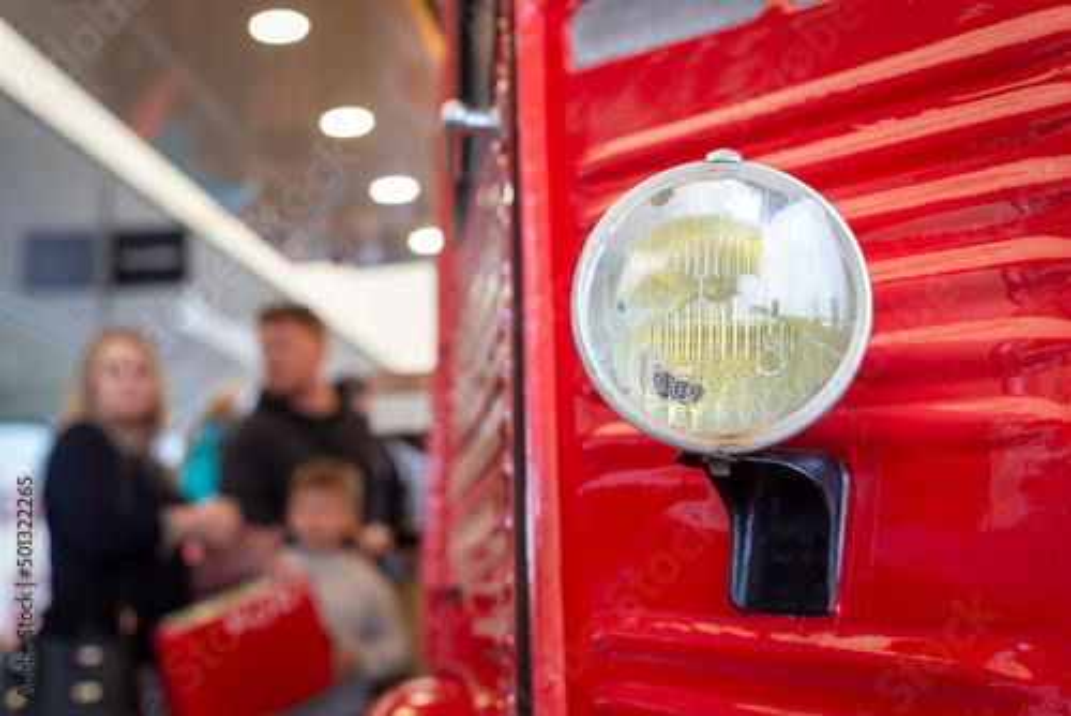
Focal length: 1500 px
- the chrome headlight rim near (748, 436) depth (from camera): 873 mm
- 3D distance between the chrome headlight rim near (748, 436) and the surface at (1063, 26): 338 mm
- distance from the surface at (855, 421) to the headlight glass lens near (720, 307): 171 mm
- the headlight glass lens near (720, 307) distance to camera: 873 mm
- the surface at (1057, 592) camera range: 926 mm
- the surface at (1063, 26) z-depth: 949 mm
